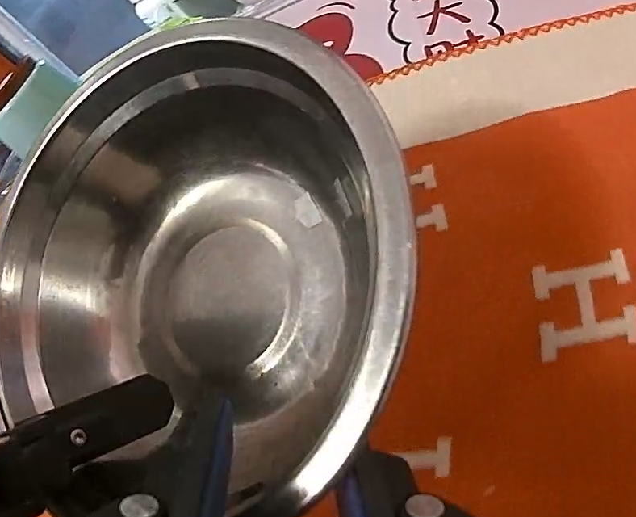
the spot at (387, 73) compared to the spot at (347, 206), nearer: the spot at (347, 206)
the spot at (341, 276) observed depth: 5.7 inches
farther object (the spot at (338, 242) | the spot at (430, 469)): the spot at (430, 469)
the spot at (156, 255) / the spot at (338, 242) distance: 2.8 inches
